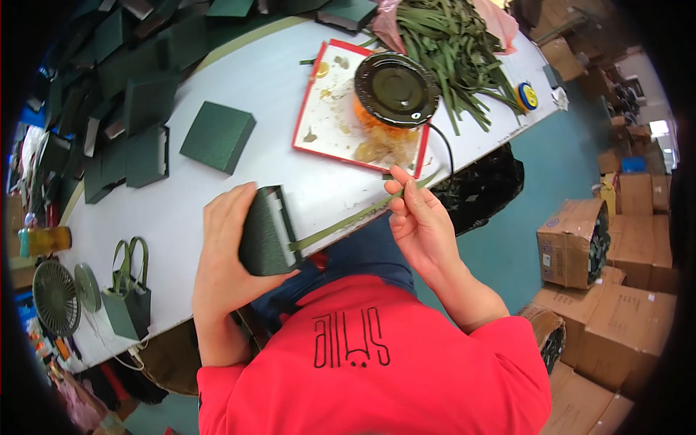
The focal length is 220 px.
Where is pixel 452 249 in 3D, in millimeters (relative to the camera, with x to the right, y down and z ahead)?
(127, 38, 247)

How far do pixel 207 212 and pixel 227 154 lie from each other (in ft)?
0.317

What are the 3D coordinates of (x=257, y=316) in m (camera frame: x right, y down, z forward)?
(-0.206, 0.225, 0.449)

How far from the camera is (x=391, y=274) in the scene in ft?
1.375

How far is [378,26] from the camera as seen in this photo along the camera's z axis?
28.4 centimetres

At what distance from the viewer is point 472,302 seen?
264 millimetres

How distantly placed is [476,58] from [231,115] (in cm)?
49.3

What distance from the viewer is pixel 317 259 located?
58.6 centimetres

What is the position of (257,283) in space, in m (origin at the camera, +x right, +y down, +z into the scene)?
(-0.100, 0.073, 0.226)

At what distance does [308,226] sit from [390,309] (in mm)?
163

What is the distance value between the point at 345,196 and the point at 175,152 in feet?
0.971

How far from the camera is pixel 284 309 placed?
411 millimetres

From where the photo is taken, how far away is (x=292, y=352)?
0.214 m

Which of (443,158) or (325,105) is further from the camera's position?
(443,158)

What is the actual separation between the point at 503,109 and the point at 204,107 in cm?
58.1

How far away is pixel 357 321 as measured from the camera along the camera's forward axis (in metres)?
0.251

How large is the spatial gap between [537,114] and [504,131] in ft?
0.613

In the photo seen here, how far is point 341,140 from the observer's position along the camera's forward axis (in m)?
0.314

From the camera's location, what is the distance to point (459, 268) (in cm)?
25.3
